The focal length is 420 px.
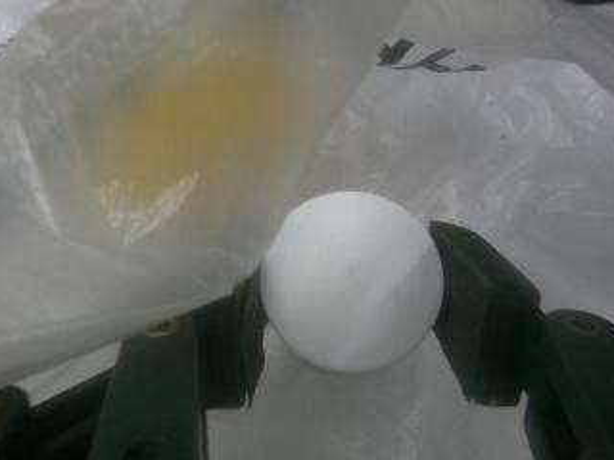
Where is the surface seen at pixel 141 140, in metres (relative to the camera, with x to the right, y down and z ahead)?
(-0.061, -0.033, 0.153)

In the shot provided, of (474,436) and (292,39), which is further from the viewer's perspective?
(292,39)

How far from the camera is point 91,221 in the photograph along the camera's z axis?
143 mm

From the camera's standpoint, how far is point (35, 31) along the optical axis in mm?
179

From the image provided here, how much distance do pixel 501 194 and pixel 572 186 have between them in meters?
0.035

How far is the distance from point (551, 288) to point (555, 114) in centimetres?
9.0

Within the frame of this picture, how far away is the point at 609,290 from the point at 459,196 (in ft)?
0.213

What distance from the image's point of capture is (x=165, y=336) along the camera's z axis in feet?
0.214

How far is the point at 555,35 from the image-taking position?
23.1 cm

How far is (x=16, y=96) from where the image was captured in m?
0.166

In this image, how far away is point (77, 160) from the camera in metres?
0.153

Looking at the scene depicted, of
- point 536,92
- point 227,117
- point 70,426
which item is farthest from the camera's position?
point 536,92

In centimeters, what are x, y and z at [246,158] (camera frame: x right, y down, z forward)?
(-2.2, -2.7, 15.4)

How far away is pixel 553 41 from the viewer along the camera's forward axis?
0.750 ft

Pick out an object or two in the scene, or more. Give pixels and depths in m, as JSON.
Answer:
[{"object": "small round white ball", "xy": [352, 278], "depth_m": 0.076}]

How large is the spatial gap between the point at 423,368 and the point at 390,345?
0.233ft

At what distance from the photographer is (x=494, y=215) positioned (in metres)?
0.163

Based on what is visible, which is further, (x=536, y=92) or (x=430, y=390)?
(x=536, y=92)
